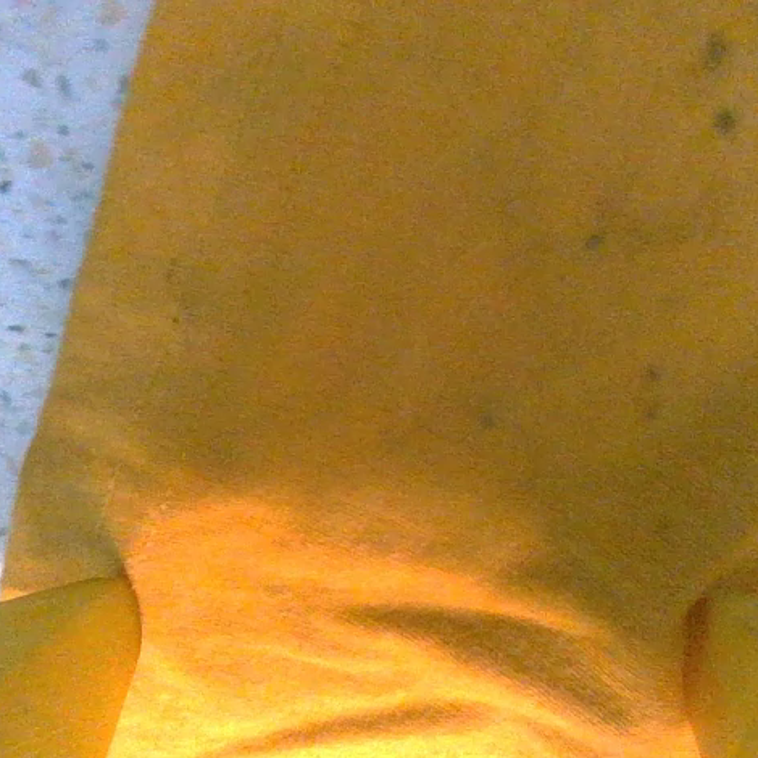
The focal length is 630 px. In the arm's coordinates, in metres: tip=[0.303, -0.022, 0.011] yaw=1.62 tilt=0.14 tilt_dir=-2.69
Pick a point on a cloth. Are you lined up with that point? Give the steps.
Cloth: pixel (483, 347)
Going straight down, the gripper lands at: (400, 614)
Gap right in the image ≈ 0.010 m
Gap up in the image ≈ 0.041 m
Image right, in the arm's axes = (cos(yaw), sin(yaw)) = (cos(1.62), sin(1.62)) = (-0.049, 0.999)
Image up, in the arm's axes = (-sin(yaw), cos(yaw)) = (-0.999, -0.049)
Move = gap right × image right + gap up × image up = 0.010 × (-0.049, 0.999) + 0.041 × (-0.999, -0.049) = (-0.041, 0.008) m
New position = tip + move = (0.303, -0.022) + (-0.041, 0.008) = (0.262, -0.014) m
Distance to move = √((-0.041)² + 0.008²) = 0.042 m
Lined up (within 0.02 m)? 0.042 ≥ 0.02, so no
